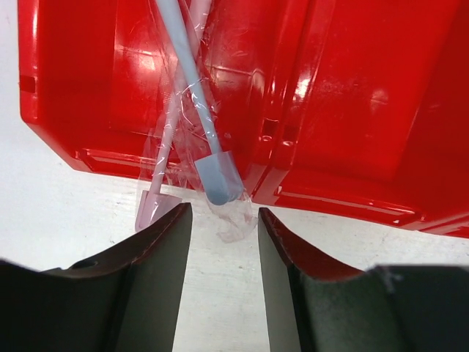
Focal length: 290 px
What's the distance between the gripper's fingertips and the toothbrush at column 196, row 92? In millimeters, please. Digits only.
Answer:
62
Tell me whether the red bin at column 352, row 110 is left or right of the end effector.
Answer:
right
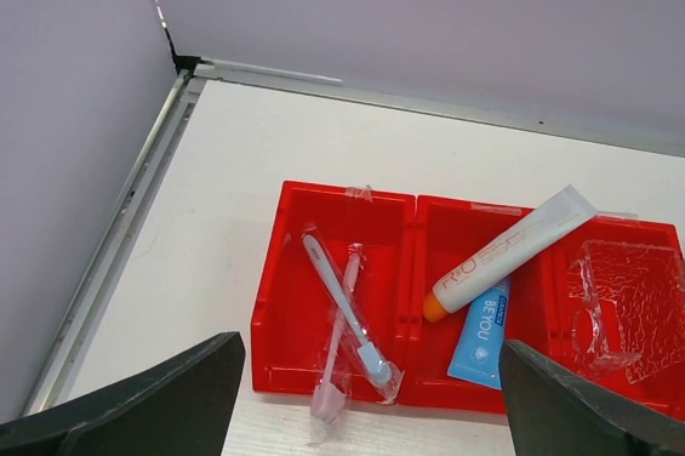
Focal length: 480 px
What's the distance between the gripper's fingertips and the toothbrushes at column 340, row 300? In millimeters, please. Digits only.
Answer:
275
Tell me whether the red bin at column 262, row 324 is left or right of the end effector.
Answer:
left
